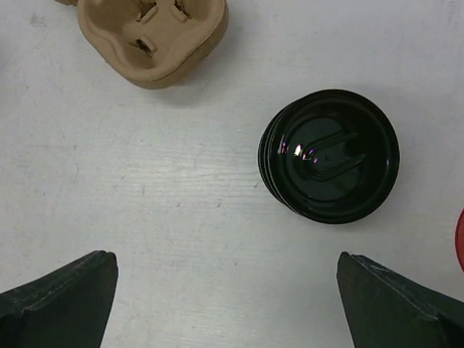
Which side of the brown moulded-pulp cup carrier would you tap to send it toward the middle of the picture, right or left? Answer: left
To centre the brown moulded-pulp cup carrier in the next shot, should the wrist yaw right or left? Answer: left
